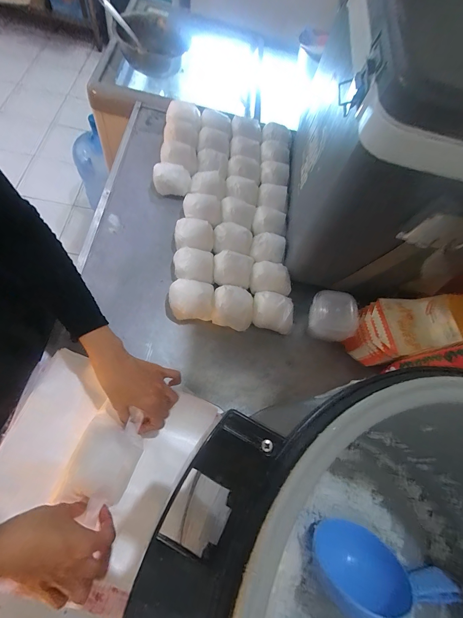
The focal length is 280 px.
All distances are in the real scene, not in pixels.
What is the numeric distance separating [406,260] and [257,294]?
0.262m

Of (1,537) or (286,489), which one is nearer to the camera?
(286,489)

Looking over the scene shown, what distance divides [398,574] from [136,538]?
1.062ft

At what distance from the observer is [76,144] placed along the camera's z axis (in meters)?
1.285

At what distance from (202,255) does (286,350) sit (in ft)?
0.842

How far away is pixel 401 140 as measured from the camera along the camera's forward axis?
0.302 metres

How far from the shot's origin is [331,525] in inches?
13.29

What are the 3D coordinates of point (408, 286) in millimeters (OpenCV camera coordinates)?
(340, -43, 531)

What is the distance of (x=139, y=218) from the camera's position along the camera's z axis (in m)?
0.608

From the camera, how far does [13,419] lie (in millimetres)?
395

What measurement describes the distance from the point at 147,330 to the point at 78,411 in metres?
0.176

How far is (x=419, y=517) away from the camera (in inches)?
14.90

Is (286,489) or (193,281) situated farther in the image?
(193,281)

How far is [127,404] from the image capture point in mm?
397

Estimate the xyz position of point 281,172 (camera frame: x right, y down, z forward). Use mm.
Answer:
(127, -350, 712)

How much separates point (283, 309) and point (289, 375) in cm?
12.7

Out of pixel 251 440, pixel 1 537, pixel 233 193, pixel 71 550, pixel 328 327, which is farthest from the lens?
pixel 233 193

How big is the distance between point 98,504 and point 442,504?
0.457m

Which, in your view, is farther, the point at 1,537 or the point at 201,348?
the point at 201,348

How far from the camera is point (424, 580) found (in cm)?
32.2

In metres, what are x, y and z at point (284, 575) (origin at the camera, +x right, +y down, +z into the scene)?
(0.057, 0.284, 0.296)

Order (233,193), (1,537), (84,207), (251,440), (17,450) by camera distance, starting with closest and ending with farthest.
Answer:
(251,440)
(1,537)
(17,450)
(233,193)
(84,207)

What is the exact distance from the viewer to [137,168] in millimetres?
670
